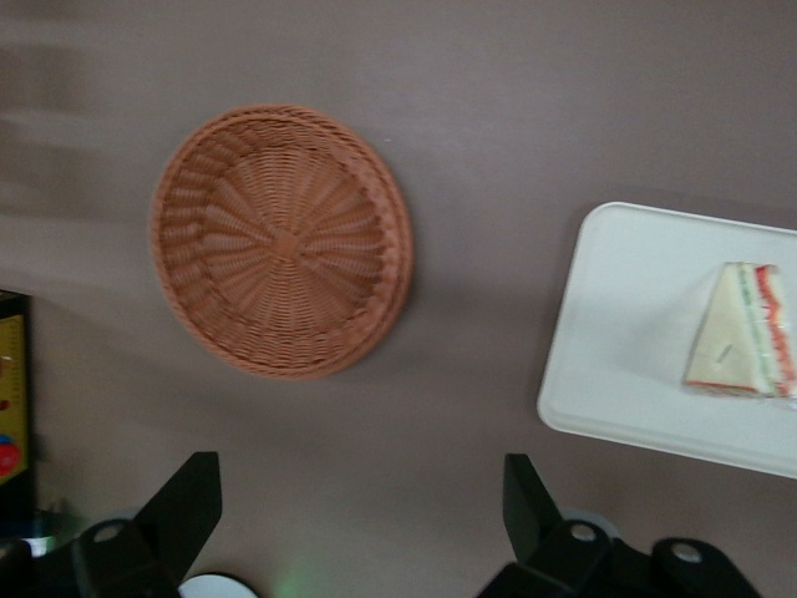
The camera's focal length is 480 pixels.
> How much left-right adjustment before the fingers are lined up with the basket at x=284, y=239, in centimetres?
Left: 11.9 centimetres.
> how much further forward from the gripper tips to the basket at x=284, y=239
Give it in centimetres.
40.2 centimetres.
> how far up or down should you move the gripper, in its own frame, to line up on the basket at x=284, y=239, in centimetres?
Up: 6.1 centimetres.
